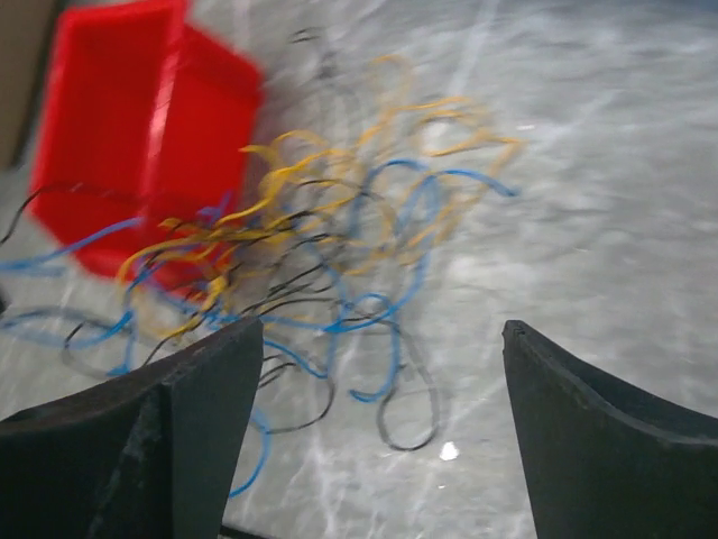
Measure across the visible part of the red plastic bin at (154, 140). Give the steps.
Actual size ≈ 13.3 cm
Opposite edges: (44, 121), (244, 155)
Size in the image = √((244 − 44)² + (155 − 121)²) = 203 px
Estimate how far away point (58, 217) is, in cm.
32.8
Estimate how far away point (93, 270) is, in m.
0.331
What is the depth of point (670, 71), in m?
0.237
